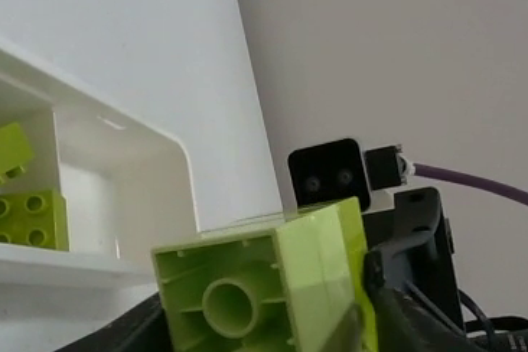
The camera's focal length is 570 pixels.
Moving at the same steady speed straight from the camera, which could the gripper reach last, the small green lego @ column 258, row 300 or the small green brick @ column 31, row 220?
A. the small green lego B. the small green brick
B.
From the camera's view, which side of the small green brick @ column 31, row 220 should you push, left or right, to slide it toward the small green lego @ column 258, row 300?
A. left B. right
A.
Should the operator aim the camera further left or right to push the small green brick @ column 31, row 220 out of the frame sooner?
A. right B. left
A.
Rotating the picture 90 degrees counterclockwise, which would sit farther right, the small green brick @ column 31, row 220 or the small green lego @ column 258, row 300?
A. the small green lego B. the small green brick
A.
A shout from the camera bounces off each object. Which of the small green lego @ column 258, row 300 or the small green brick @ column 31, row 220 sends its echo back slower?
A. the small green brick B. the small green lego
A.
